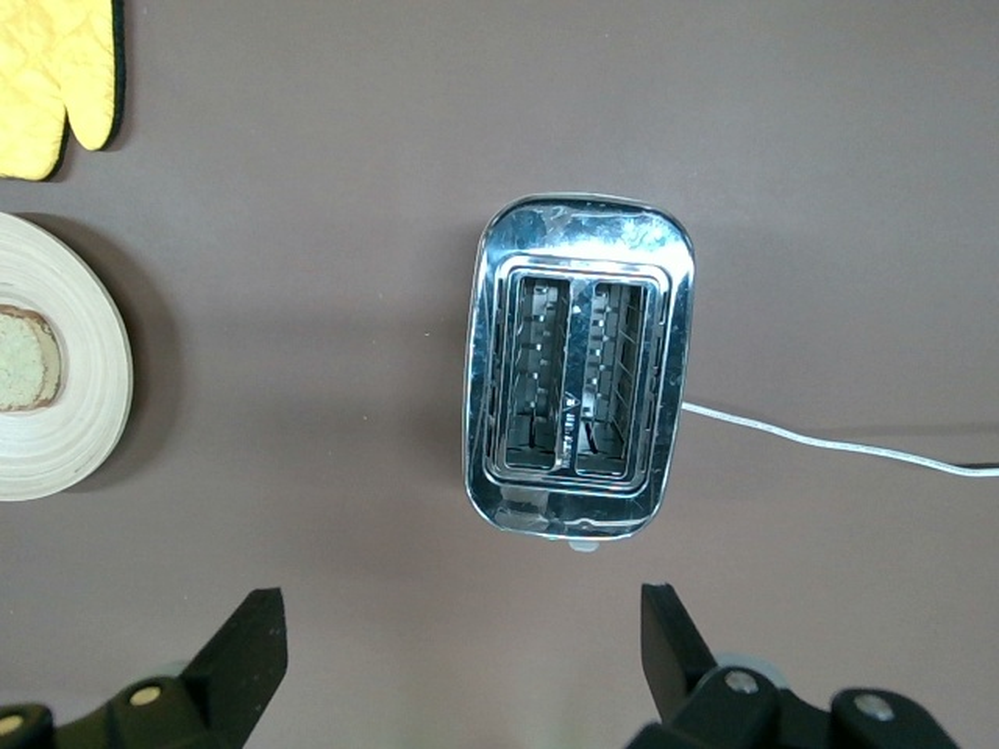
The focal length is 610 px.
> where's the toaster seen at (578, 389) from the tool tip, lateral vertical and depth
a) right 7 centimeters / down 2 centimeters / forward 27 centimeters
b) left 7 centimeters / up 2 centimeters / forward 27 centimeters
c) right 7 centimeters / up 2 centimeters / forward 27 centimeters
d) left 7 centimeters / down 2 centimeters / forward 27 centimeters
c
